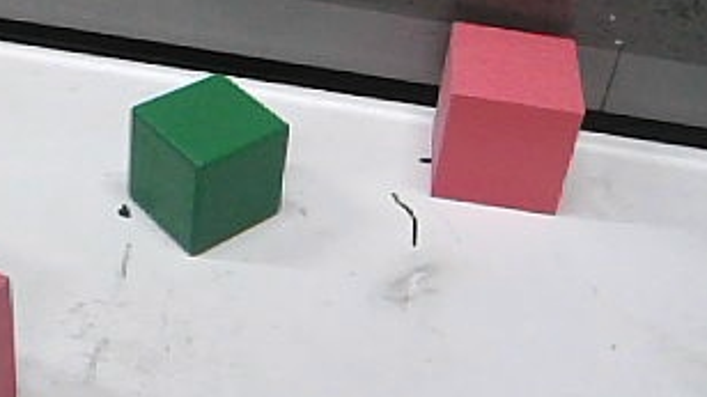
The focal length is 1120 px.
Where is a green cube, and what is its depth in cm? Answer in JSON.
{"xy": [205, 173], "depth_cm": 44.5}
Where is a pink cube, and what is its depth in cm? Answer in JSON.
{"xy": [510, 104], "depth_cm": 48.6}
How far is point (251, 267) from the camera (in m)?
0.47
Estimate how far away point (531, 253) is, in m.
0.50
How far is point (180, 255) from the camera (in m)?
0.47
